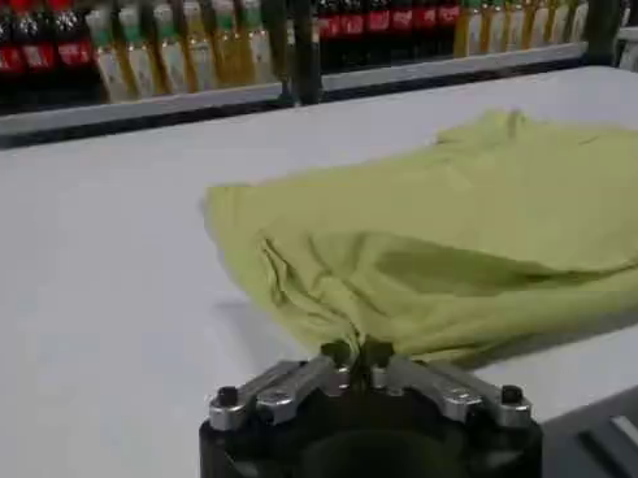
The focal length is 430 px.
**Question:** Tell me which of the shirt @ (498, 221) and pixel (281, 294) sits nearer to the lens.
**Answer:** Pixel (281, 294)

**Question:** Tell me which of pixel (74, 425) and pixel (60, 66) sits nearer to the lens.
**Answer:** Pixel (74, 425)

**Question:** Tell me which of pixel (105, 152) and pixel (567, 90) sits nearer to the lens.
**Answer:** Pixel (105, 152)

**Question:** Tell me which of pixel (346, 191) and pixel (59, 333) sits nearer to the lens.
**Answer:** Pixel (59, 333)

**Question:** distance from pixel (59, 333) to the shirt @ (498, 221)?
**Answer:** ~34 cm

**Question:** Based on this photo, what's the distance between pixel (74, 425) and pixel (281, 294)?
**Answer:** ~14 cm

**Question:** I want to know how far pixel (567, 90) is from pixel (346, 191).
**Answer:** ~52 cm

